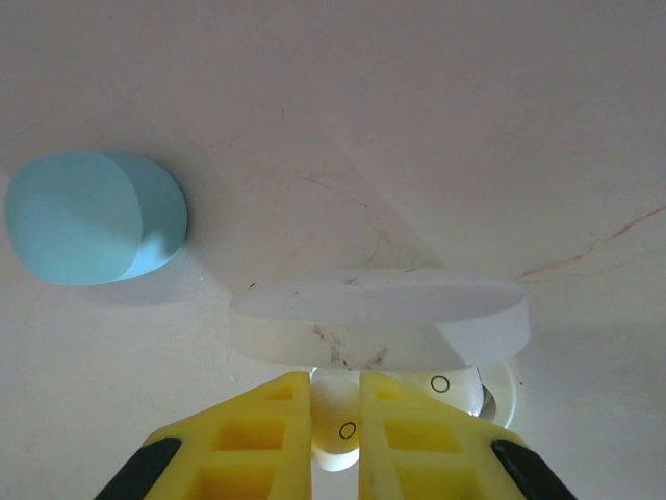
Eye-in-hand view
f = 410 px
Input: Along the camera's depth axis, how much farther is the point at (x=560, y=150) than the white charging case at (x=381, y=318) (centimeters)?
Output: 3.0 centimeters
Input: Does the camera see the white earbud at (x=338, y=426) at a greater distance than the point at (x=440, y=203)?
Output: no
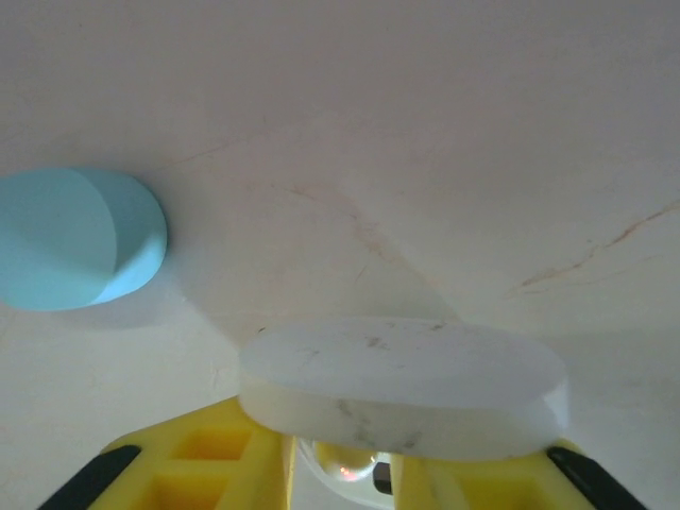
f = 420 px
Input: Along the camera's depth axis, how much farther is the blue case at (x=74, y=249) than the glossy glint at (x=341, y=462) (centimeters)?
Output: 2.8 centimeters
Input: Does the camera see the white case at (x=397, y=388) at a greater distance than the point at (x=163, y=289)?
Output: no
